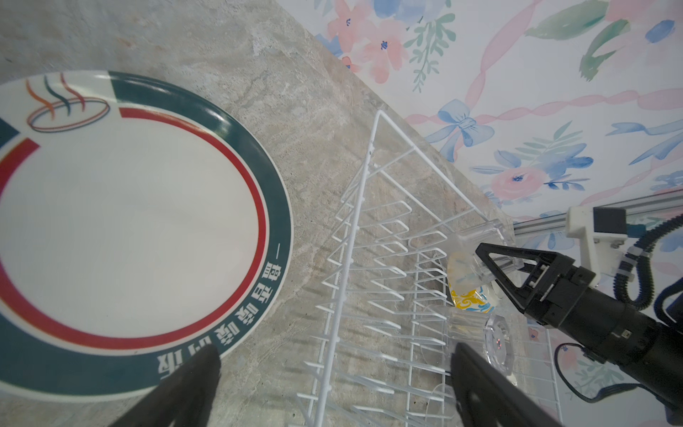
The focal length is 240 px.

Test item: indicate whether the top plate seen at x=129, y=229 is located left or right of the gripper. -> left
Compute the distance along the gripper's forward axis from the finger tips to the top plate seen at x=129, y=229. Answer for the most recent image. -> 3.8 inches
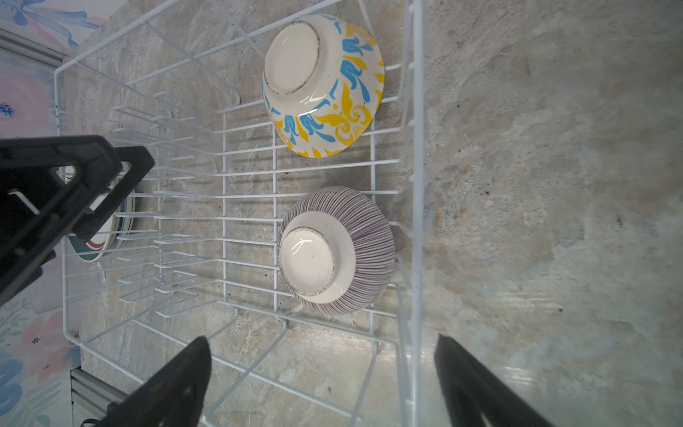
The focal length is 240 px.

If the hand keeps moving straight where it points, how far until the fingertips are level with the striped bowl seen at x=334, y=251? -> 3.2 inches
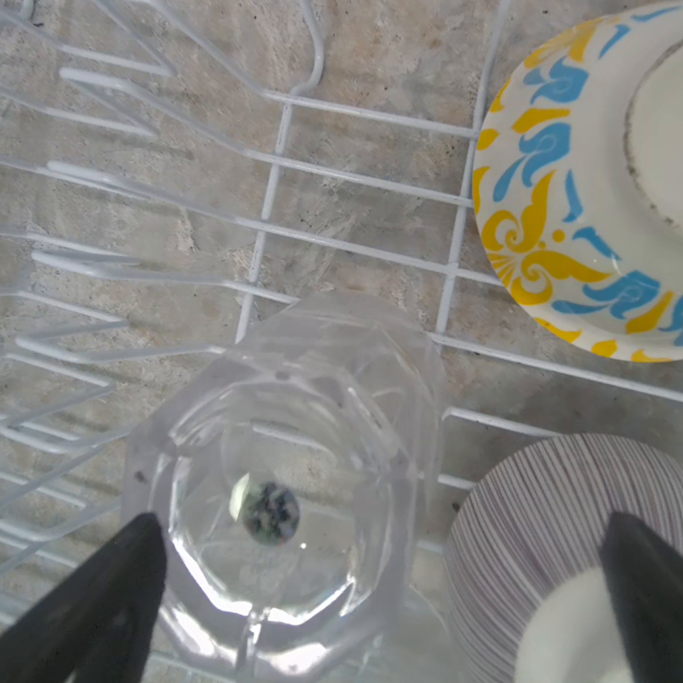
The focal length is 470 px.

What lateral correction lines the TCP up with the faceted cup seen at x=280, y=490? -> left: 0.8 inches
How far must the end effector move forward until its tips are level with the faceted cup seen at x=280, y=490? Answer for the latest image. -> 0.4 inches
